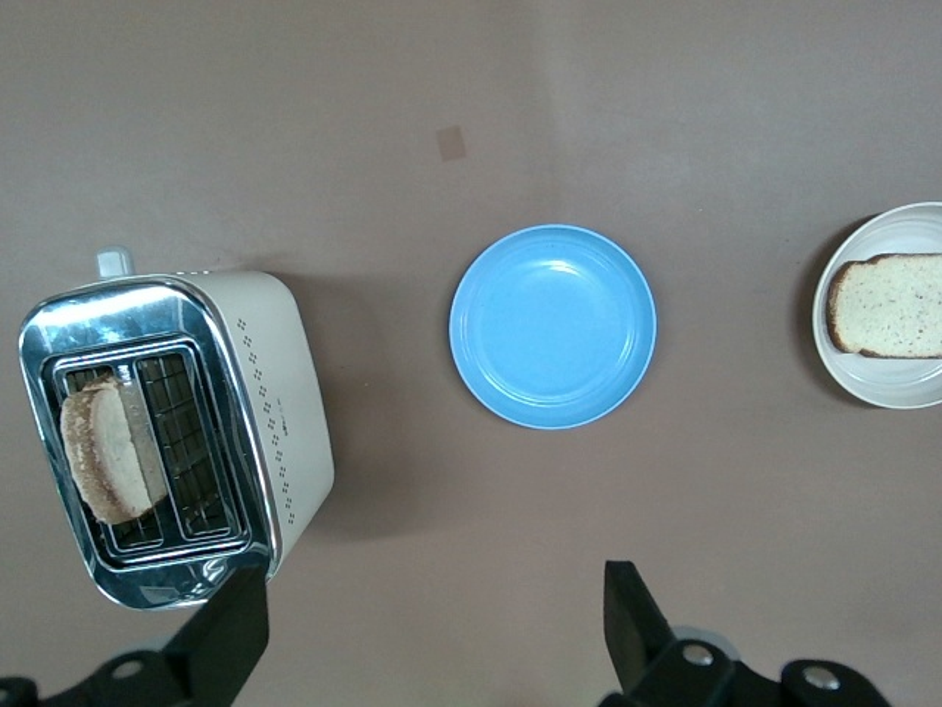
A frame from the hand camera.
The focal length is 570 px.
If you push the speckled crust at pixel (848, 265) toward the centre of the photo, on which side of it are you, right or left?
Answer: right
If the speckled crust were slid sideways to the nearer side edge of the photo, which edge would it reach, left or right?
Answer: right
